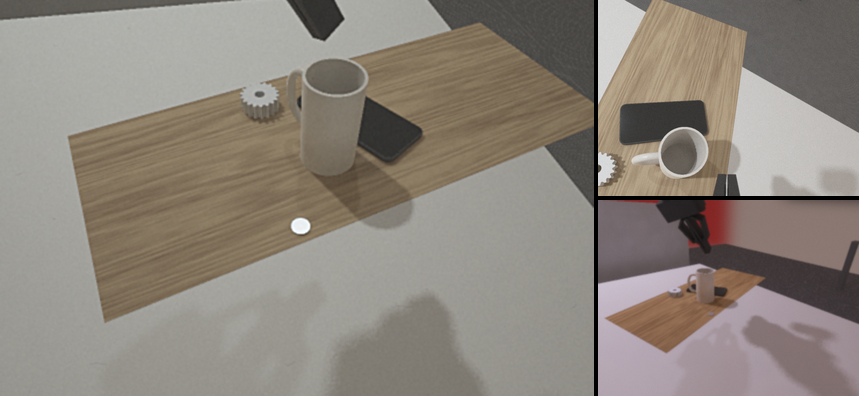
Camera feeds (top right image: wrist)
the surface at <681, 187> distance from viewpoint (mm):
329
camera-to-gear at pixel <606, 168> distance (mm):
289
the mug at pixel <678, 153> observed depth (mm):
345
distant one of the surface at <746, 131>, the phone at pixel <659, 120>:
surface at <746, 131>
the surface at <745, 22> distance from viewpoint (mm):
1861
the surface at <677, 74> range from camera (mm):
414
